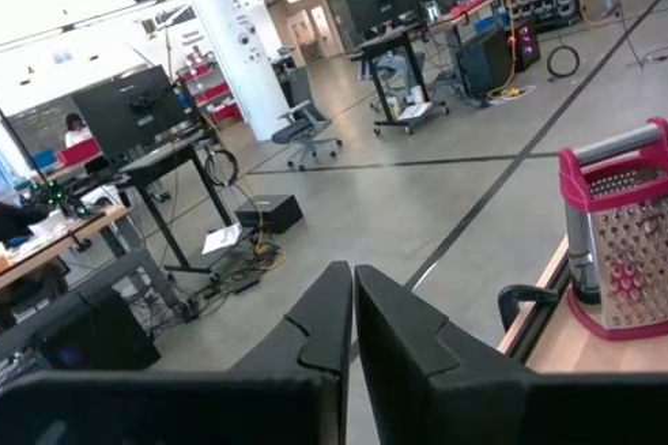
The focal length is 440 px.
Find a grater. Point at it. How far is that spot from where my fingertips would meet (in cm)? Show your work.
Where the fingertips would meet: at (352, 281), depth ≈ 11.0 cm
Grater: at (641, 295), depth ≈ 51.7 cm
Forward = object depth - fingertip depth = 51.7 - 11.0 = 40.7 cm
Right of the fingertips ≈ 38.2 cm
Down from the fingertips ≈ 9.0 cm
Total distance = √(forward² + right² + down²) = √(40.7² + 38.2² + 9.0²) = 56.5 cm
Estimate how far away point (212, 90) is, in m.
5.704
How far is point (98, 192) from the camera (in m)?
3.027
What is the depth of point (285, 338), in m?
0.068
